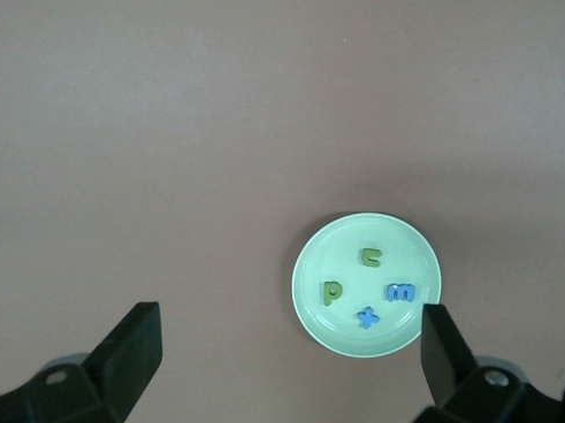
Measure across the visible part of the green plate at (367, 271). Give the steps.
True size ≈ 19.6 cm
Edge pixels: (329, 347), (400, 221)
Apparent size = √((400 − 329)² + (347 − 221)²) = 145 px
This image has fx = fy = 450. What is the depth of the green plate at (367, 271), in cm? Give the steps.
Depth = focal length × true size / apparent size = 450 × 19.6 / 145 = 60.8 cm
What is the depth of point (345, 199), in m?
0.608
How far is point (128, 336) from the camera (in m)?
0.126
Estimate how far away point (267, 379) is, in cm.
62.4
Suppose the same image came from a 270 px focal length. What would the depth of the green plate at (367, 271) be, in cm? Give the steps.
Depth = focal length × true size / apparent size = 270 × 19.6 / 145 = 36.5 cm
